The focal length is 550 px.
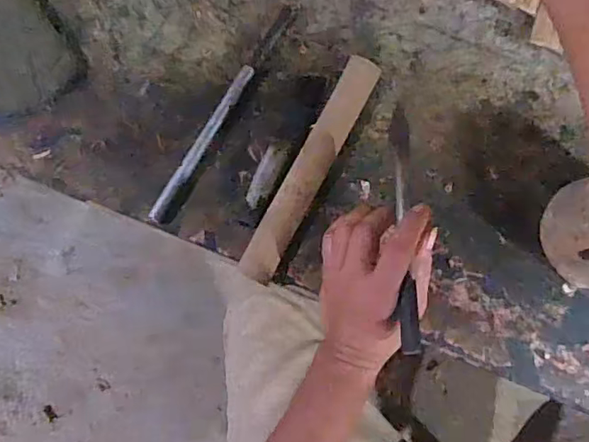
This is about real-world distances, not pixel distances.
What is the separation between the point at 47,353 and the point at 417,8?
2.783 feet

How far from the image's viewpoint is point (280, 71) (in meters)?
0.53

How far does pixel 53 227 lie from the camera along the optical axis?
1021 mm

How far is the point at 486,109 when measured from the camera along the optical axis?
0.53 metres

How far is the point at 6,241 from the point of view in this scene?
1.01 metres

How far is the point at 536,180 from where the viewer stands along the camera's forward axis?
0.52 meters

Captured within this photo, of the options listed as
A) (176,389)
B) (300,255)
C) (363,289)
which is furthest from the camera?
(176,389)

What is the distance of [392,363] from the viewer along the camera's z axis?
98.0 centimetres

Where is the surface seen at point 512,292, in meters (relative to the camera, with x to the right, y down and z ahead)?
(0.200, 0.066, 0.496)

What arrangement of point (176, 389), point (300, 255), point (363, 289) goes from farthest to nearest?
point (176, 389)
point (300, 255)
point (363, 289)

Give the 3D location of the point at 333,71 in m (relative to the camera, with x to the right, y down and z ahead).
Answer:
(0.038, -0.145, 0.537)

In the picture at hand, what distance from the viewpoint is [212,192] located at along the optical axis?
496 millimetres

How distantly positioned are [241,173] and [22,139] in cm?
20.1

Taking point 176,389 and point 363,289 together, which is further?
point 176,389

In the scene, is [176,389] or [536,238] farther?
[176,389]

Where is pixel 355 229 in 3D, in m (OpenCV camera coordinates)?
(0.048, 0.007, 0.430)

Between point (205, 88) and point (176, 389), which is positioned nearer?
point (205, 88)

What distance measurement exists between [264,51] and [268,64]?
1.4 centimetres

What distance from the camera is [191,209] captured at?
0.49m

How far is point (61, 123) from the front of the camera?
51.2 centimetres

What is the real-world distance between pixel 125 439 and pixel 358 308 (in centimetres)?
70.5

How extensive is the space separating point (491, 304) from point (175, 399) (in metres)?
0.67

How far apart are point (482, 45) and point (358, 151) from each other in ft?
0.55
